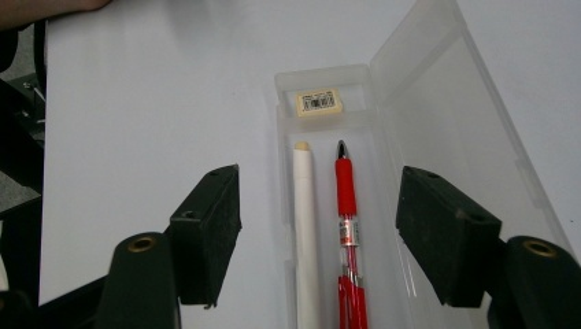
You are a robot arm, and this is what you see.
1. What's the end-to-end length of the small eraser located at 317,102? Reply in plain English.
Physically, the small eraser located at 317,102 is about 3.3 centimetres in length.
